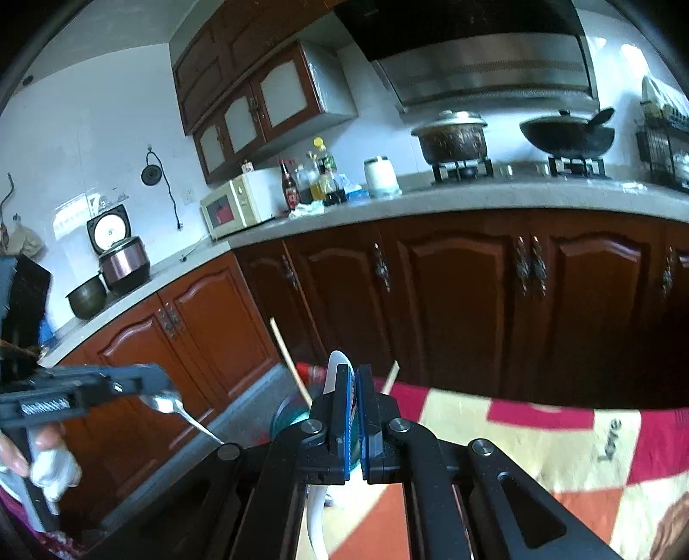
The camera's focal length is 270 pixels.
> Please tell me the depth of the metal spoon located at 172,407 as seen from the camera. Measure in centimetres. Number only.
15.0
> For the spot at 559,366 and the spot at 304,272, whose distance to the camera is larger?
spot at 304,272
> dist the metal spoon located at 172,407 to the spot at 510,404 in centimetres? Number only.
37.8
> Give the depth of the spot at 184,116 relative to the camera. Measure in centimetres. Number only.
121.5
